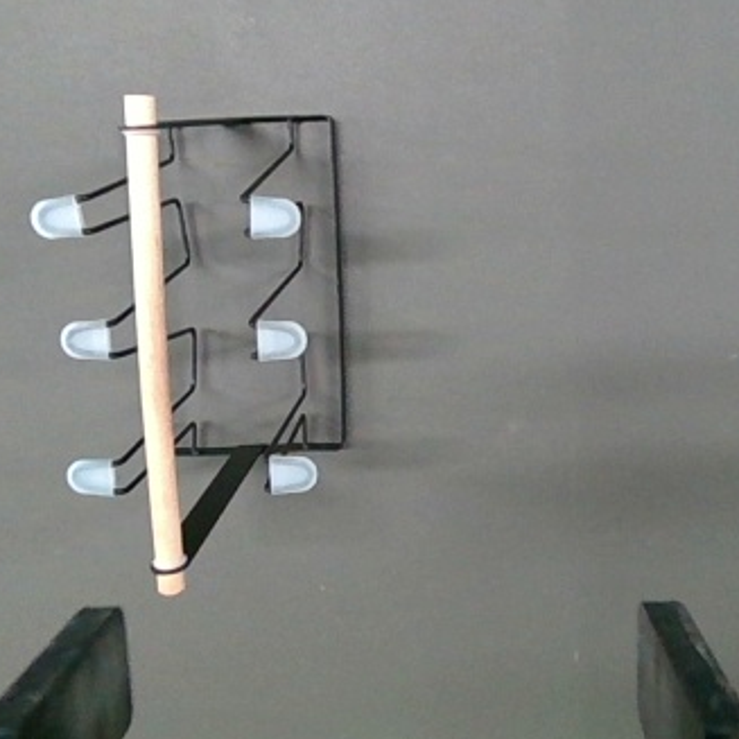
[INFO] hand lateral shift for the holder near 281,342: Left: 7.1 centimeters
[INFO] gripper advance to level with the holder near 281,342: 28.4 centimeters
